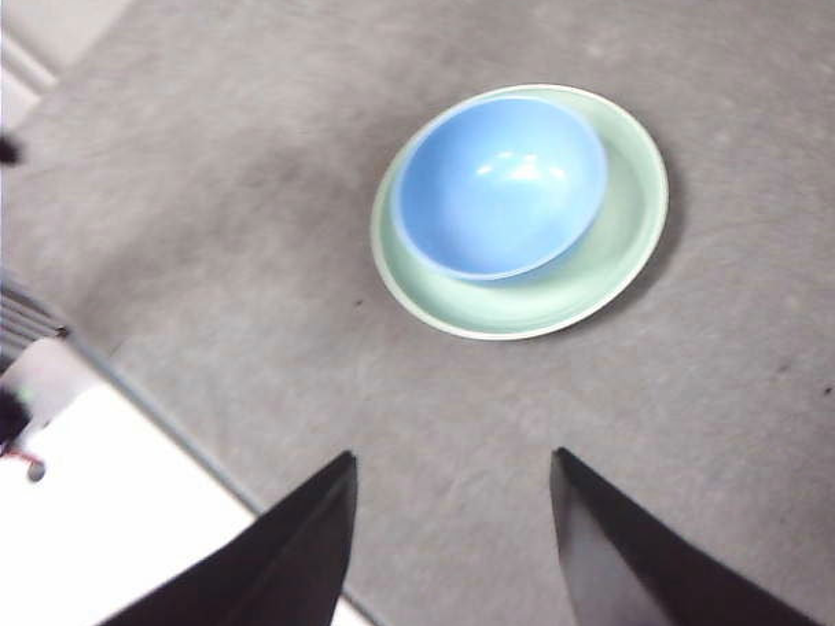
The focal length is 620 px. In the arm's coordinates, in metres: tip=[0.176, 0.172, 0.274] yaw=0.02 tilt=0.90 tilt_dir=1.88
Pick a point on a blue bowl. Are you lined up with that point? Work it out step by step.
Blue bowl: at (497, 184)
Where the gripper would land if lowered straight down: (605, 583)
Gap right in the picture: about -0.046 m
Gap up in the picture: about 0.264 m
Picture right, in the arm's axes = (cos(yaw), sin(yaw)) = (cos(0.02), sin(0.02)) = (1.000, 0.020)
Picture up, in the arm's axes = (-sin(yaw), cos(yaw)) = (-0.020, 1.000)
Move = gap right * picture right + gap up * picture up = -0.046 * (1.000, 0.020) + 0.264 * (-0.020, 1.000) = (-0.051, 0.263) m
Goal = tip + move = (0.176, 0.172) + (-0.051, 0.263) = (0.125, 0.435) m
Distance to move = sqrt((-0.051)^2 + 0.263^2) = 0.268 m
Lined up (within 0.02 m)? 0.268 >= 0.02, so no
